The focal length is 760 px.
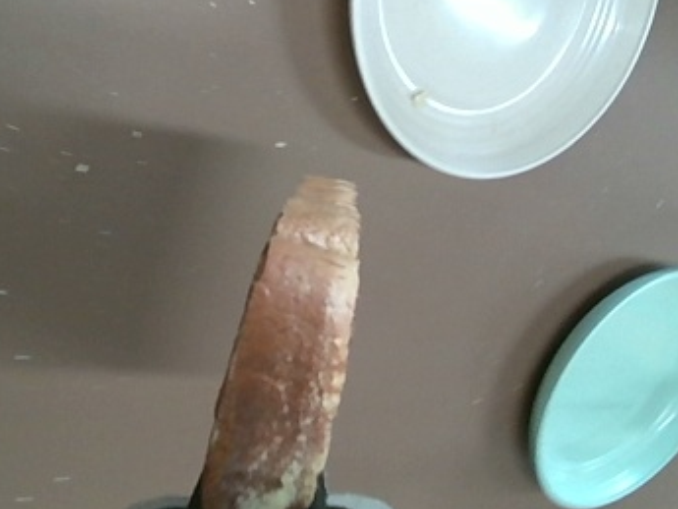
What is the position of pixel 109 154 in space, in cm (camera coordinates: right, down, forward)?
(-10.0, -4.4, 32.7)

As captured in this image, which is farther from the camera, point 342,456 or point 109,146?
point 342,456

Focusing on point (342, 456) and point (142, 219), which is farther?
point (342, 456)

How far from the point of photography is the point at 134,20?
30.7 centimetres

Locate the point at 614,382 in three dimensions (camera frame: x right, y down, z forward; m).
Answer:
(0.207, 0.095, 0.591)

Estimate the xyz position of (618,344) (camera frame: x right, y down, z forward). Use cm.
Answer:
(20.4, 6.5, 57.0)

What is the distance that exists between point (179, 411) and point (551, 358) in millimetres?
277

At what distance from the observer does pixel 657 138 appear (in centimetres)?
51.7

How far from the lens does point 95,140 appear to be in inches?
12.64

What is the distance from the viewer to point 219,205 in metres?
0.37

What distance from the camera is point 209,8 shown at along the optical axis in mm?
322

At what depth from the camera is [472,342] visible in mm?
502

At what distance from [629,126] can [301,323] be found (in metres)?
0.43

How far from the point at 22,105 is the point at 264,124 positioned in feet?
0.36

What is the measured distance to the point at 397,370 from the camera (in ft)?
1.56

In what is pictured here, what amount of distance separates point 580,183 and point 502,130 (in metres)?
0.10

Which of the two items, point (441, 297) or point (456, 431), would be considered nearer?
point (441, 297)

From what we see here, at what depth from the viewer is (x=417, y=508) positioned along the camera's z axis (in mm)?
543

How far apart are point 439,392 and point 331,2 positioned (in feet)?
0.88

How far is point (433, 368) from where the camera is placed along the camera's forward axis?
493mm

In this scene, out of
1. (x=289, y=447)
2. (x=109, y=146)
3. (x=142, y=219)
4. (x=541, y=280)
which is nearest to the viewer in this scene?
(x=289, y=447)

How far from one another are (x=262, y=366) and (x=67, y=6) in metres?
0.23

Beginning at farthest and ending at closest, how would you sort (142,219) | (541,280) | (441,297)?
(541,280) → (441,297) → (142,219)
